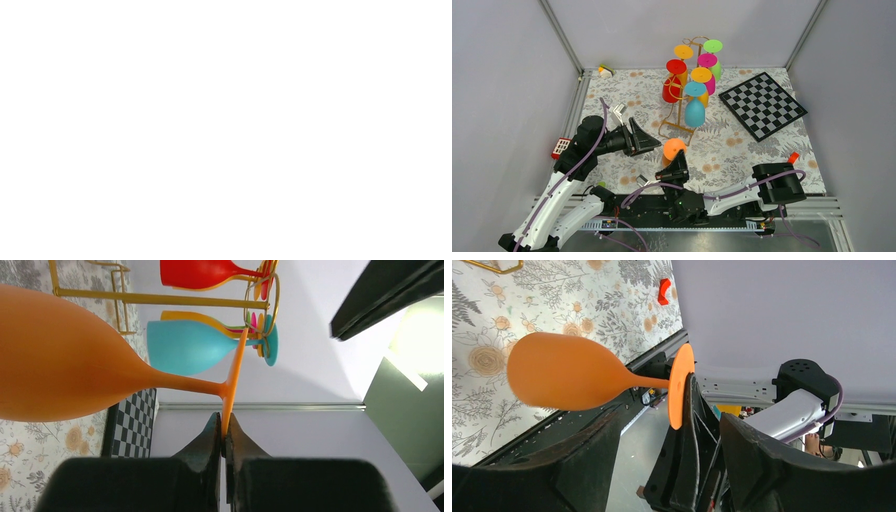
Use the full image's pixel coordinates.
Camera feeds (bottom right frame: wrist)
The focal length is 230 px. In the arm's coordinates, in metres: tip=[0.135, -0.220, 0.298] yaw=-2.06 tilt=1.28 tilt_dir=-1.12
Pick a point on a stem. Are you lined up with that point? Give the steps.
Stem: pixel (648, 382)
Spot straight below the gripper: (466, 403)
Error right in the picture: about 0.041 m
Error up in the picture: about 0.024 m
Picture right, in the arm's axes = (cos(yaw), sin(yaw)) = (cos(-2.06), sin(-2.06)) = (-0.470, -0.883)
Picture up, in the arm's axes = (-sin(yaw), cos(yaw)) = (0.883, -0.470)
Move = error right * picture right + error up * picture up = 0.041 * (-0.470, -0.883) + 0.024 * (0.883, -0.470) = (0.002, -0.047) m
Target = tip + move = (0.135, -0.220) + (0.002, -0.047) = (0.137, -0.267) m
Distance to move = sqrt(0.002^2 + (-0.047)^2) = 0.047 m
Lined up (within 0.02 m)? 0.047 >= 0.02, so no
